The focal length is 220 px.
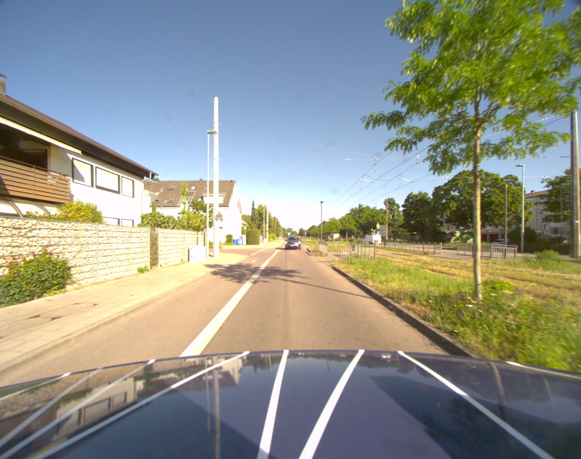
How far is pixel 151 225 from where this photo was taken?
1421 centimetres

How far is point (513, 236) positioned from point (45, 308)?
1363 inches

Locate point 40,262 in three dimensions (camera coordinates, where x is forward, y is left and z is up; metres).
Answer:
(5.15, 5.93, -0.78)

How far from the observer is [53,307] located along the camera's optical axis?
486cm

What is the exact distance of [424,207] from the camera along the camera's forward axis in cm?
4357

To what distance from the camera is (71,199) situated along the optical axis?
35.8ft

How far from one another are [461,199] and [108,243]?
144 ft

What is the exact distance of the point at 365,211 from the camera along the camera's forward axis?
186 ft

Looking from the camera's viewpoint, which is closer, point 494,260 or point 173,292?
point 173,292

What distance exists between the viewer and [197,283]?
7890 mm

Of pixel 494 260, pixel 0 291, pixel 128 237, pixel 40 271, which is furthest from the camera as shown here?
pixel 494 260

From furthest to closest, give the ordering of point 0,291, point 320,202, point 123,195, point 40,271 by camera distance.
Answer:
point 320,202, point 123,195, point 40,271, point 0,291

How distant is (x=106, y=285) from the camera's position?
694 cm

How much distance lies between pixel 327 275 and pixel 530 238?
95.2 ft

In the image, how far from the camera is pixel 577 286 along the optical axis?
6.44 metres

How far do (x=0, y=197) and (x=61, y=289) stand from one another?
227 inches

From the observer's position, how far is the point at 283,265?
1284 centimetres

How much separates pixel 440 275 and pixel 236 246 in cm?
2866

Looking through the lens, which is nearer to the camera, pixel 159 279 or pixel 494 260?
pixel 159 279

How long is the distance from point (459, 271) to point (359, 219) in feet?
159

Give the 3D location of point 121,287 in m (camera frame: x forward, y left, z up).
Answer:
(6.79, 5.30, -1.82)

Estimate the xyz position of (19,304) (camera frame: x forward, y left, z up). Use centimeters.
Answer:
(454, 573, -160)

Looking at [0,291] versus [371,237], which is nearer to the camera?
[0,291]
